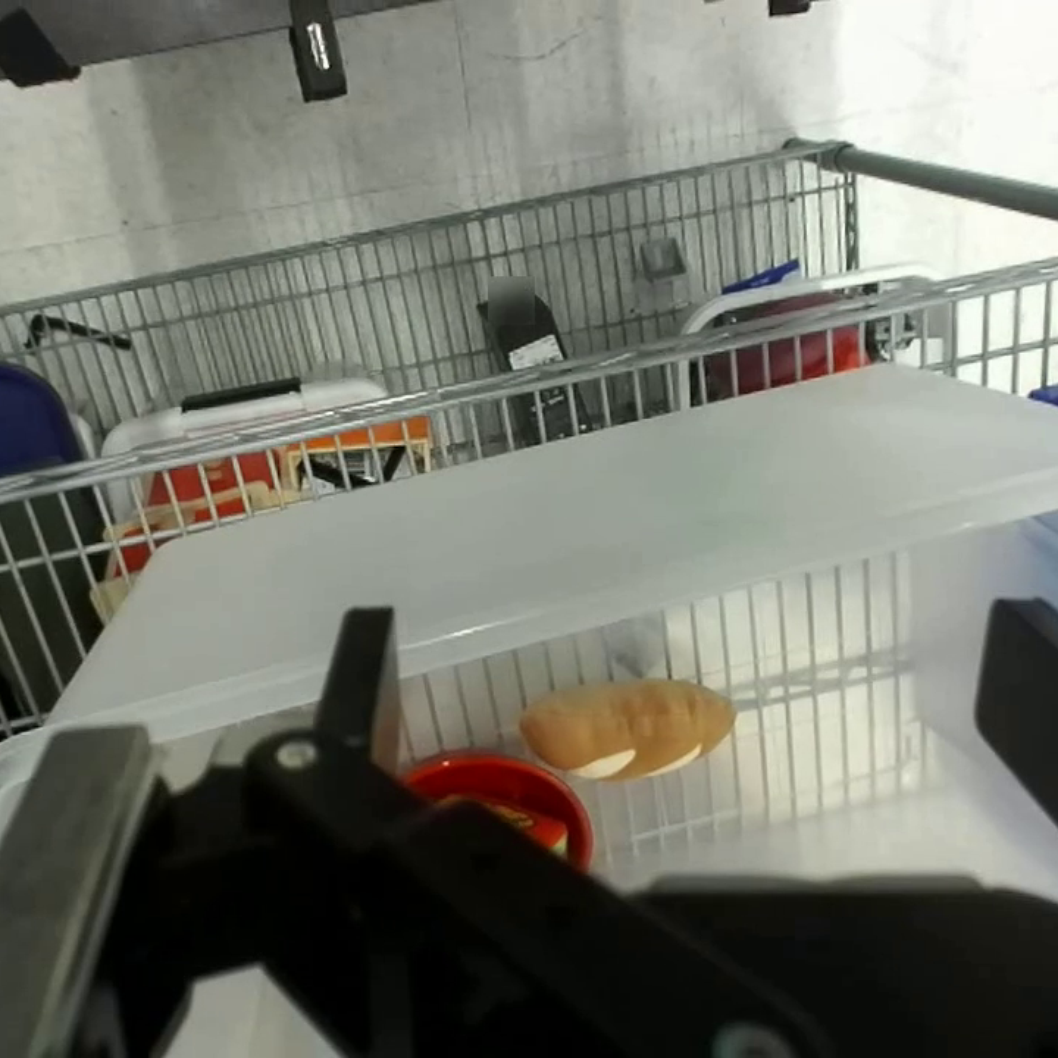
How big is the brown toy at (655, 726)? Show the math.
Physical size ≈ 13.9 cm
Opposite edges: (523, 740), (734, 719)
Apparent size = √((734 − 523)² + (740 − 719)²) = 212 px
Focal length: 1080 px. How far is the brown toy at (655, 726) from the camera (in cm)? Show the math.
Depth = focal length × physical size ÷ apparent size = 1080 × 13.9 ÷ 212 = 70.8 cm
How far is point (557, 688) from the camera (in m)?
0.715
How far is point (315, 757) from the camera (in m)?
0.114
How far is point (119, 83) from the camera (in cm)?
120.2
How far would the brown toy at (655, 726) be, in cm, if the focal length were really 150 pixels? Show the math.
Depth = focal length × physical size ÷ apparent size = 150 × 13.9 ÷ 212 = 9.8 cm
